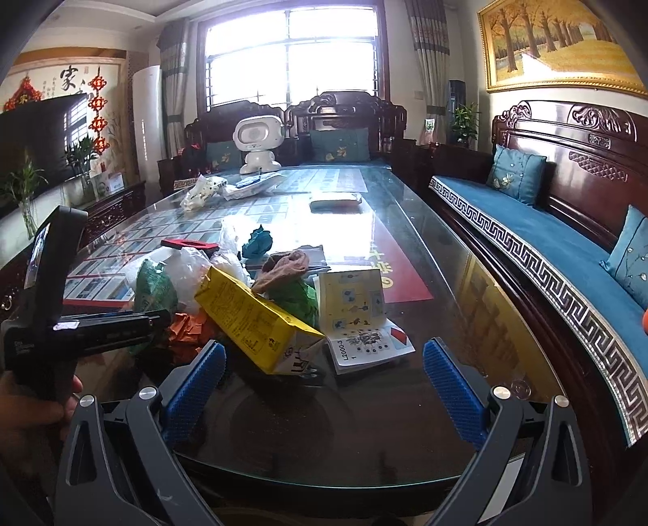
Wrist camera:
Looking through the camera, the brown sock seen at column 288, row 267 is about 25.0 cm away.
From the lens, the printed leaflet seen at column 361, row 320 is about 23.0 cm away.
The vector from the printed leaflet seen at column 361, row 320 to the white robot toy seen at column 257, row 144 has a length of 112.5 cm.
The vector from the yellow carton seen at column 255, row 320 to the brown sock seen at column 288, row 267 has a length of 8.8 cm.
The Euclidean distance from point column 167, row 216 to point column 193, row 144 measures 179.3 cm.
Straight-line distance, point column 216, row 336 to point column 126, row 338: 8.0 cm.
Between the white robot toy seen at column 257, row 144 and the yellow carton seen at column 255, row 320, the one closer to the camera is the yellow carton.
